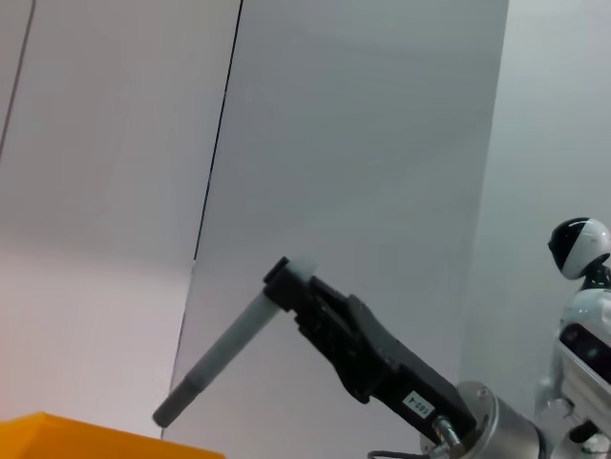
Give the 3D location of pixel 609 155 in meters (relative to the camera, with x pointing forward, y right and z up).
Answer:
(2.441, 1.292, 0.319)

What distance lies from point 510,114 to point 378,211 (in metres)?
1.908

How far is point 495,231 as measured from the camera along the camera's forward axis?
2.491 metres

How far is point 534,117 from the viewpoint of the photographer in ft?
8.195

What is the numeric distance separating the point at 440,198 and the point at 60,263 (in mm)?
508

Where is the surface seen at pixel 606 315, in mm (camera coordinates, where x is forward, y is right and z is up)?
(1720, 902, -243)

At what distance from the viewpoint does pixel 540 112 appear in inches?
98.28

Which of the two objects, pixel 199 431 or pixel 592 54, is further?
pixel 592 54

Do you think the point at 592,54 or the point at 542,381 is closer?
the point at 542,381

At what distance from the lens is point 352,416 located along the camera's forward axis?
0.815m

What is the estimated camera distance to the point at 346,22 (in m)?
0.882

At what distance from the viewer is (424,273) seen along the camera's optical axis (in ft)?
2.692

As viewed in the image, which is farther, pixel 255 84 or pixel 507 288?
pixel 507 288

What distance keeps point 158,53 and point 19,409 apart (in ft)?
1.403

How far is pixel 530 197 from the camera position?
247.2 centimetres

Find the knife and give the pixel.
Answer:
(223,360)

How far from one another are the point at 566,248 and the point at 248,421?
152.9cm

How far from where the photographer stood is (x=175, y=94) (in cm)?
76.5
